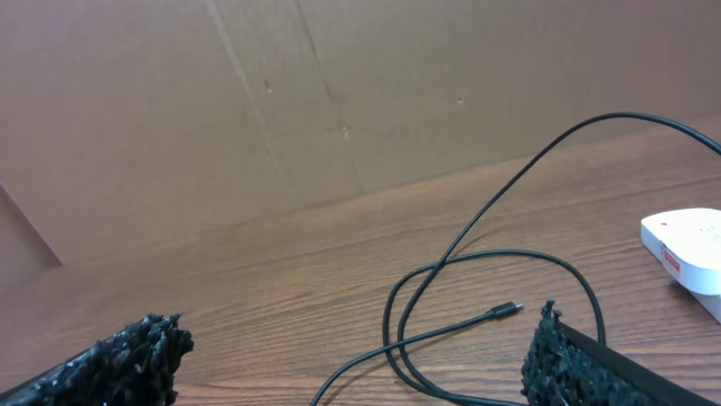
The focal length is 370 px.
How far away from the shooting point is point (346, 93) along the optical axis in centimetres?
59.3

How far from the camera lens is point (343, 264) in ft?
1.580

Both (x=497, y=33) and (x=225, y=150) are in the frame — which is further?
(x=225, y=150)

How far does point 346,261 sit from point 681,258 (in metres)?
0.338

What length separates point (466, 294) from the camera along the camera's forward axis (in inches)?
14.14

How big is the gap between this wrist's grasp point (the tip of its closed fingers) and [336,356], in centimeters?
27.6

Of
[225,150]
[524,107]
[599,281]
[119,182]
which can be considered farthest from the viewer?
[119,182]

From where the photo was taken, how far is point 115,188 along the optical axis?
77.6cm

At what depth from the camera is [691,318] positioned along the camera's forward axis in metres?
0.262

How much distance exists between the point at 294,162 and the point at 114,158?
0.391 m

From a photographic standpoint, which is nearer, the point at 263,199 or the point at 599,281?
the point at 599,281

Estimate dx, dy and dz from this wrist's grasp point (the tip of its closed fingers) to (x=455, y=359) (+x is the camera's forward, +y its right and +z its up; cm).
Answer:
(20.4, 8.1, -9.5)

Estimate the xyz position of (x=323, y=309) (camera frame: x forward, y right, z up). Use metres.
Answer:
(0.414, -0.038, -0.122)

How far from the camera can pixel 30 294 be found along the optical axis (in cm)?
80.1

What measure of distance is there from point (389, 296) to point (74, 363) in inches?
13.61

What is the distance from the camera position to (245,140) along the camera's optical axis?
2.184 feet

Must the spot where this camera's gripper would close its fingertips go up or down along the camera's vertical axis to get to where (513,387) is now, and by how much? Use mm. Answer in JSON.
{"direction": "down", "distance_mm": 100}

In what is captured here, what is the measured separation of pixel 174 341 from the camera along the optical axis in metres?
0.093

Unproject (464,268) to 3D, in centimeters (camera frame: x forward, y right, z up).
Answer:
(39.3, 11.6, -7.3)

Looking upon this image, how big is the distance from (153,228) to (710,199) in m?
0.915

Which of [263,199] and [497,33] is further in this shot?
[263,199]

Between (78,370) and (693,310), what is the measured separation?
0.362 metres

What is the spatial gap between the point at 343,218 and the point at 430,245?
0.637ft

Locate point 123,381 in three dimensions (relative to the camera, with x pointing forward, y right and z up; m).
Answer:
(0.073, -0.047, -0.036)

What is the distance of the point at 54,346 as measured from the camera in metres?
0.553

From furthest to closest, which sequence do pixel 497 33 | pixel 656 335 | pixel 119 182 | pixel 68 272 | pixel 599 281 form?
pixel 68 272 > pixel 119 182 > pixel 497 33 > pixel 599 281 > pixel 656 335

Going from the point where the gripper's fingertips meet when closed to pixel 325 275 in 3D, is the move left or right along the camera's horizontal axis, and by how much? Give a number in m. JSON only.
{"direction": "left", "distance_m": 0.042}
